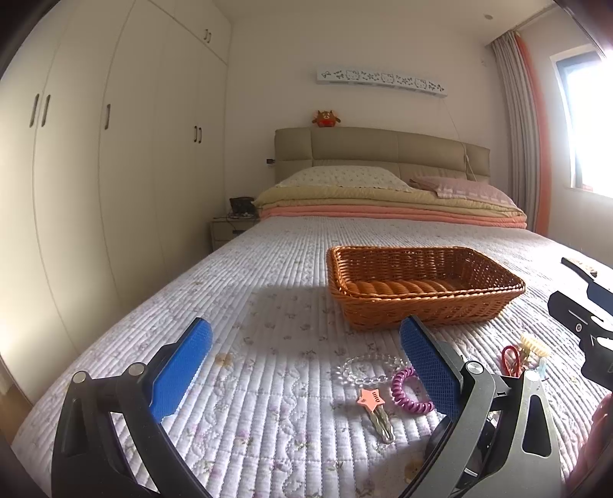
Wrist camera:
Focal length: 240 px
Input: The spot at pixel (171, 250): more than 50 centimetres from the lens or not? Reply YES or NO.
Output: YES
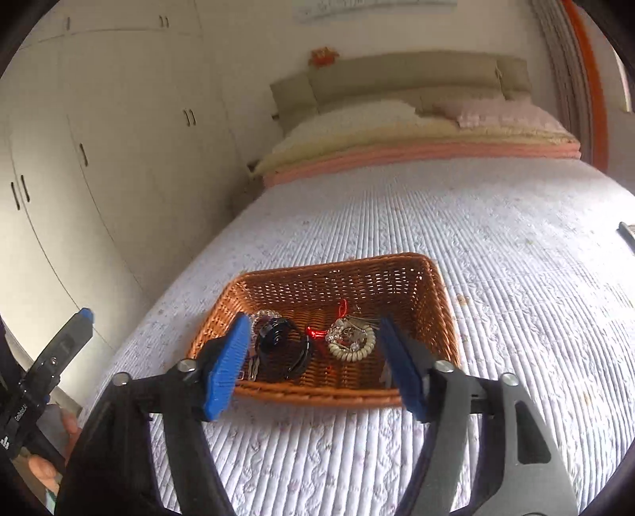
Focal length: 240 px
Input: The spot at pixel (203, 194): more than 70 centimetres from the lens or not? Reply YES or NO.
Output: YES
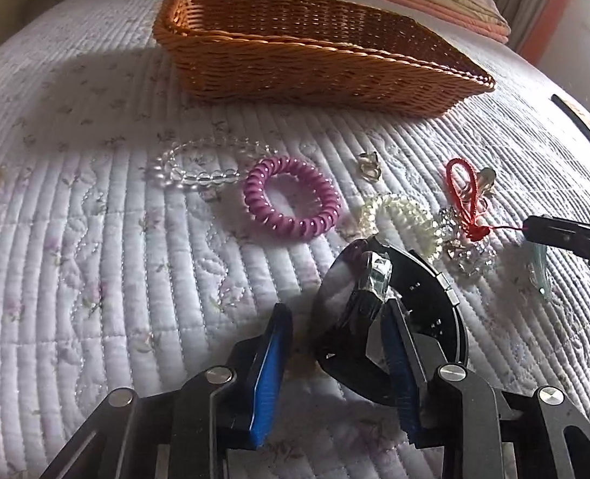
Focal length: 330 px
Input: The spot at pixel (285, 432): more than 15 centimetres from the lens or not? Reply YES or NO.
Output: NO
